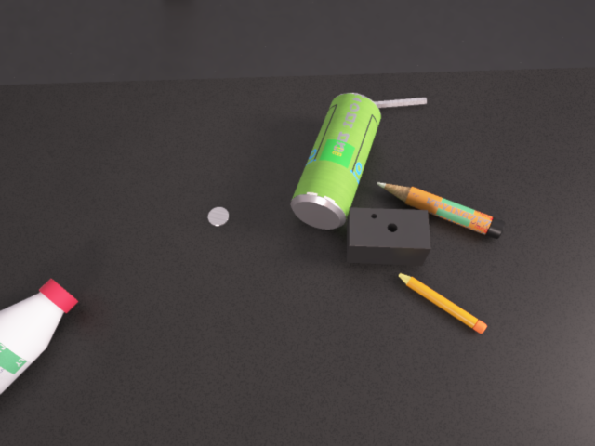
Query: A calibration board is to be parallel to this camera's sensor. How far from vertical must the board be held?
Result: 61°
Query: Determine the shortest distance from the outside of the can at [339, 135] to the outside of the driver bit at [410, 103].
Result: 2.8 centimeters
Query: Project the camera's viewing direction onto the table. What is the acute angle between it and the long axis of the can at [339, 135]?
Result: 22°
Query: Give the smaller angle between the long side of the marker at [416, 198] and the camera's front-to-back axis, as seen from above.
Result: 61°
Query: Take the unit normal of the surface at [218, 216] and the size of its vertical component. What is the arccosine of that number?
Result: 0°
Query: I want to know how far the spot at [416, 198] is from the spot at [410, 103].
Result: 13.0 centimeters
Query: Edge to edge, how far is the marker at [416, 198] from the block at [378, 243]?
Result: 1.6 centimeters
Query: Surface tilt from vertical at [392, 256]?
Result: 0°
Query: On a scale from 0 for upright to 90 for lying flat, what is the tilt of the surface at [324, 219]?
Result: 0°
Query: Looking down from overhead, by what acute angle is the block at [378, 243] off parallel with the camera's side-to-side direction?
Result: 3°
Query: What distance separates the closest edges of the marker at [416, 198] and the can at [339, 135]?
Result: 1.9 centimeters
